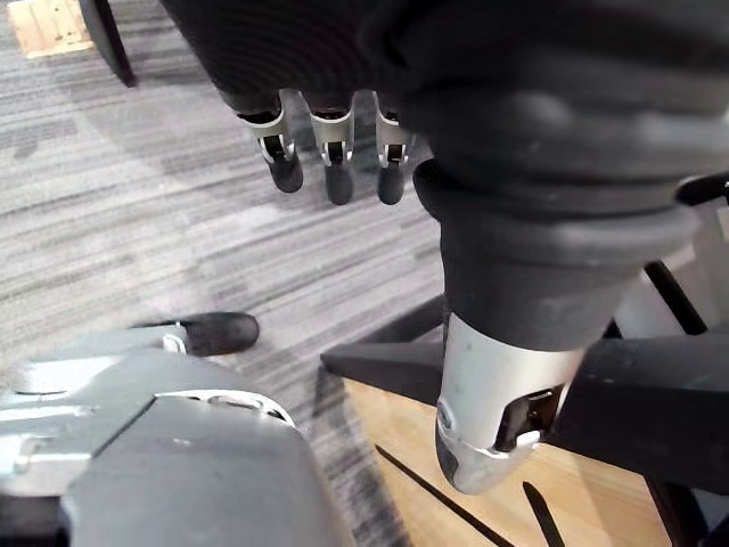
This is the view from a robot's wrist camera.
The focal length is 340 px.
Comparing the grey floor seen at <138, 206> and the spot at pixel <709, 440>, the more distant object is the grey floor seen at <138, 206>.
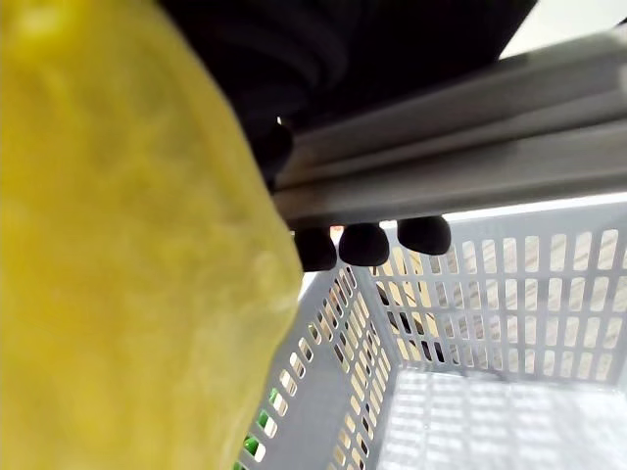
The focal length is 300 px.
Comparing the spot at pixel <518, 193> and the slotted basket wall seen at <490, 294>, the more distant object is the slotted basket wall seen at <490, 294>.
